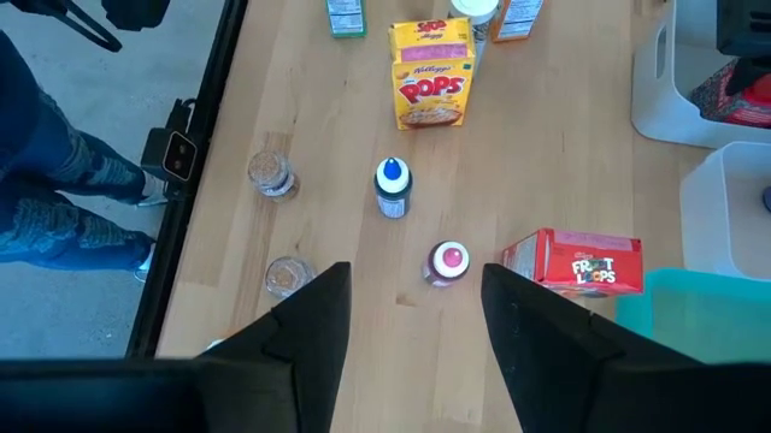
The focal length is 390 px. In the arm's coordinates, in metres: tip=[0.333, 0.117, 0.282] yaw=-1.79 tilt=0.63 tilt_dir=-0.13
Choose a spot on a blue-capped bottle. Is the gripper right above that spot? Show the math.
Blue-capped bottle: at (392, 176)
Going straight down, the gripper lands at: (413, 311)
Gap right in the image ~ -0.017 m
Gap up in the image ~ 0.106 m
Image right, in the arm's axes = (cos(yaw), sin(yaw)) = (cos(-1.79), sin(-1.79)) = (-0.217, -0.976)
Image up, in the arm's axes = (-sin(yaw), cos(yaw)) = (0.976, -0.217)
Move = gap right * image right + gap up * image up = -0.017 * (-0.217, -0.976) + 0.106 * (0.976, -0.217) = (0.107, -0.006) m
New position = tip + move = (0.333, 0.117) + (0.107, -0.006) = (0.440, 0.111) m
Length of the move = sqrt(0.107**2 + (-0.006)**2) = 0.107 m
Lined up (within 0.02 m)? 0.107 >= 0.02, so no
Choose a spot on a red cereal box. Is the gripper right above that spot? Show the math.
Red cereal box: at (582, 264)
Going straight down, the gripper lands at: (413, 311)
Gap right in the image ~ 0.118 m
Gap up in the image ~ 0.029 m
Image right, in the arm's axes = (cos(yaw), sin(yaw)) = (cos(-1.79), sin(-1.79)) = (-0.217, -0.976)
Image up, in the arm's axes = (-sin(yaw), cos(yaw)) = (0.976, -0.217)
Move = gap right * image right + gap up * image up = 0.118 * (-0.217, -0.976) + 0.029 * (0.976, -0.217) = (0.003, -0.121) m
New position = tip + move = (0.333, 0.117) + (0.003, -0.121) = (0.336, -0.004) m
Length of the move = sqrt(0.003**2 + (-0.121)**2) = 0.121 m
Lined up (within 0.02 m)? 0.121 >= 0.02, so no
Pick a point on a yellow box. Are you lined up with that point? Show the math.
Yellow box: at (431, 43)
Going straight down, the gripper lands at: (413, 311)
Gap right in the image ~ 0.017 m
Gap up in the image ~ 0.212 m
Image right, in the arm's axes = (cos(yaw), sin(yaw)) = (cos(-1.79), sin(-1.79)) = (-0.217, -0.976)
Image up, in the arm's axes = (-sin(yaw), cos(yaw)) = (0.976, -0.217)
Move = gap right * image right + gap up * image up = 0.017 * (-0.217, -0.976) + 0.212 * (0.976, -0.217) = (0.203, -0.063) m
New position = tip + move = (0.333, 0.117) + (0.203, -0.063) = (0.536, 0.054) m
Length of the move = sqrt(0.203**2 + (-0.063)**2) = 0.213 m
Lined up (within 0.02 m)? 0.213 >= 0.02, so no
